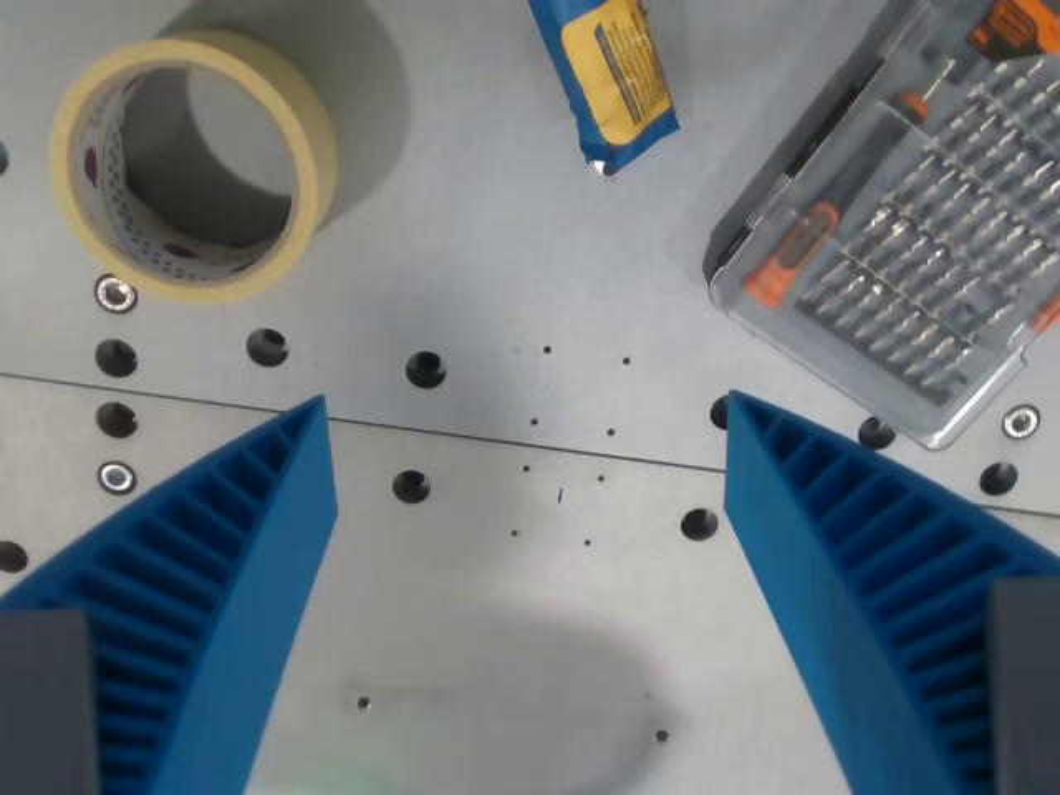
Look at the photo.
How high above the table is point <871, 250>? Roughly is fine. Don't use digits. Two centimetres
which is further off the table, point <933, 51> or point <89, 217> Point <89, 217>
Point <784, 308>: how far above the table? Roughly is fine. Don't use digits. Two centimetres
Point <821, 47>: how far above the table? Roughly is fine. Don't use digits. Zero centimetres
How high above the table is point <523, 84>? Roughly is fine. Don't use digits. Zero centimetres
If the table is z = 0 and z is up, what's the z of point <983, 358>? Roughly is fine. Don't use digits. Two centimetres
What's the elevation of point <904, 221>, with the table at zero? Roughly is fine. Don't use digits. Two centimetres
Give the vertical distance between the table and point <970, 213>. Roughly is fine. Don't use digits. Two centimetres
